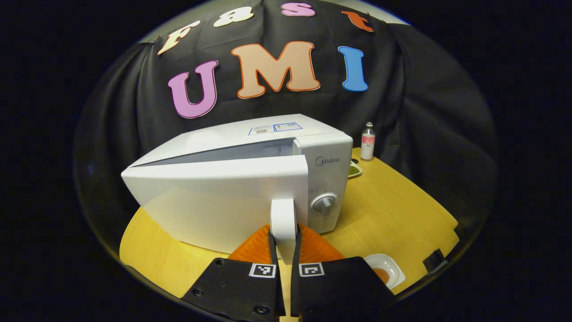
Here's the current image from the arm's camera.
Q: When you look at this picture and think about how far things are from the camera, which would you say is nearer, the tabletop located at (393, 210) or the microwave oven located at (250, 179)?
A: microwave oven
Q: When you look at this picture and think about how far things are from the camera, which would you say is nearer, pixel (260, 264) or pixel (191, 122)?
A: pixel (260, 264)
Q: When you look at this picture and think about how far things are from the camera, which would you say is nearer, pixel (376, 168) or pixel (279, 236)?
A: pixel (279, 236)
Q: When you look at this picture and think about how far things are from the camera, which would you say is nearer, pixel (183, 172) or pixel (346, 167)?
A: pixel (183, 172)
Q: Work out how far pixel (297, 196) is from the camera's viewpoint. Give it in mm.
A: 124
